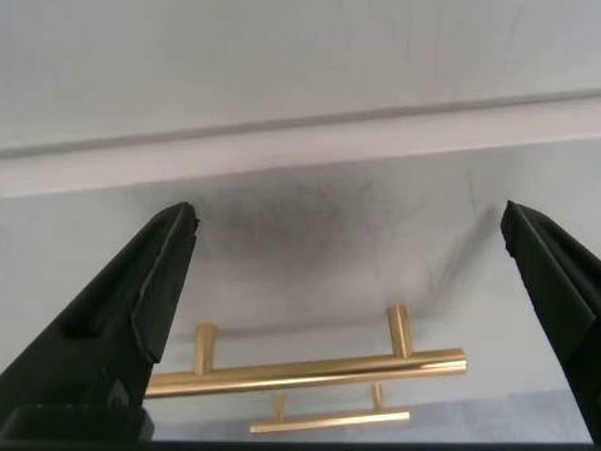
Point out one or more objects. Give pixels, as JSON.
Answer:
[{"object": "handle", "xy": [323, 371]}]

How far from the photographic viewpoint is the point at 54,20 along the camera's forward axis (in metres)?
0.112

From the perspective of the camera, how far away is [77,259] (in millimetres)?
158

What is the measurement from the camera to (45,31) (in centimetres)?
11.3

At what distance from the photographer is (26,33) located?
113 millimetres

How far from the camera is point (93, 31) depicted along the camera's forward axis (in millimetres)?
113
